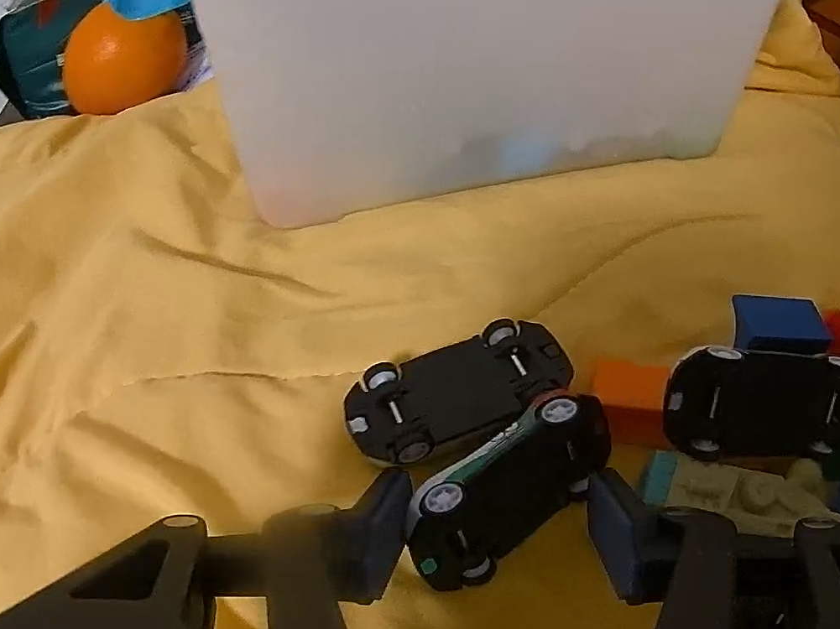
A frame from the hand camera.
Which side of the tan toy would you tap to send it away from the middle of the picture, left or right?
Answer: left
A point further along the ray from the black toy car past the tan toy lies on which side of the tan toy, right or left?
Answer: right
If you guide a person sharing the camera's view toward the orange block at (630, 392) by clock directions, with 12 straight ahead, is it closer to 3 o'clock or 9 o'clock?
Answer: 3 o'clock
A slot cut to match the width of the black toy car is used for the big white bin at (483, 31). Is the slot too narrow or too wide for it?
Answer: too narrow
